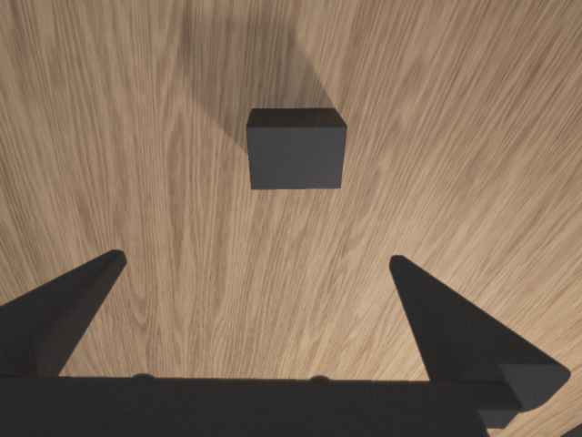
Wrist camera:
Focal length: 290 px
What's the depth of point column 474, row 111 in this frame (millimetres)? 242
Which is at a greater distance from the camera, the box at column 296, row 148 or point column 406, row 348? point column 406, row 348
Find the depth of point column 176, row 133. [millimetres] 242
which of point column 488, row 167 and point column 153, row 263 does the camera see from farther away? point column 153, row 263
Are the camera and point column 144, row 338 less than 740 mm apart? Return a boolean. True
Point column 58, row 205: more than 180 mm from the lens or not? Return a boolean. True
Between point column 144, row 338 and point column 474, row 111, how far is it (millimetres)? 452
